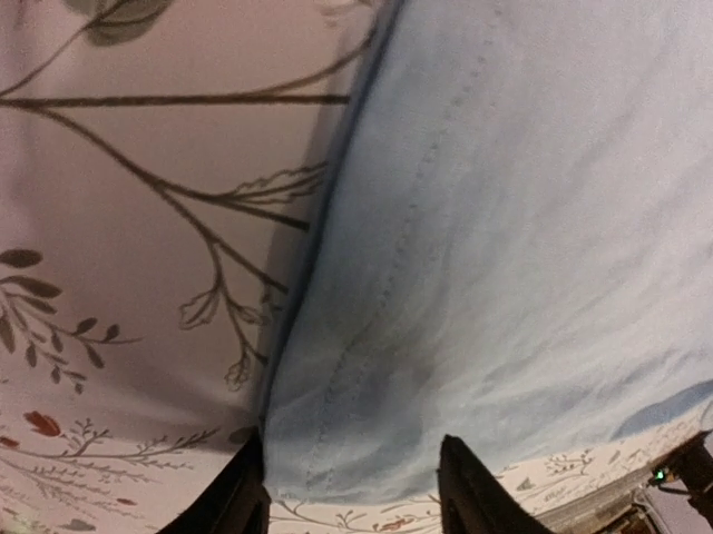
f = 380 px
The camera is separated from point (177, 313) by 6.6 centimetres.
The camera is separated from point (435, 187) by 6.3 centimetres.
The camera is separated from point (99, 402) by 7.4 centimetres.
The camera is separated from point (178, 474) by 9.6 centimetres.
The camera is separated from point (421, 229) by 6.6 centimetres.
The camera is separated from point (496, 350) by 9.0 centimetres.
